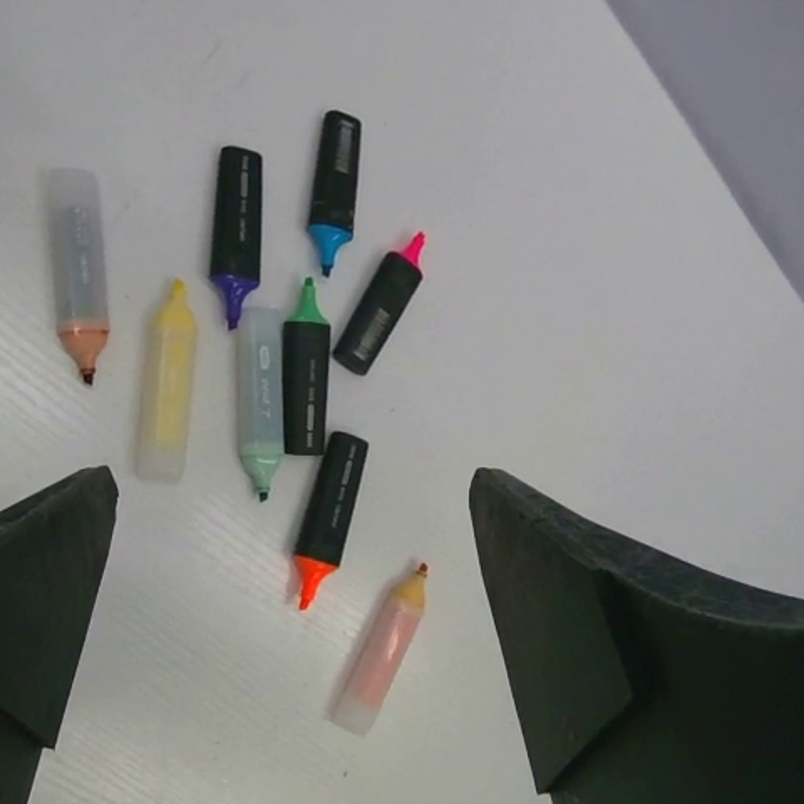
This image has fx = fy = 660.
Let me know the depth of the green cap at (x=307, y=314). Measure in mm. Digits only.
360
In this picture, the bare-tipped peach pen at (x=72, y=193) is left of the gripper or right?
left
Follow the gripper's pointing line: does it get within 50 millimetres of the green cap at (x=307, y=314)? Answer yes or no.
No.
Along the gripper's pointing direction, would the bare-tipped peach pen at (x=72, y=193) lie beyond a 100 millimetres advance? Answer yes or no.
Yes.
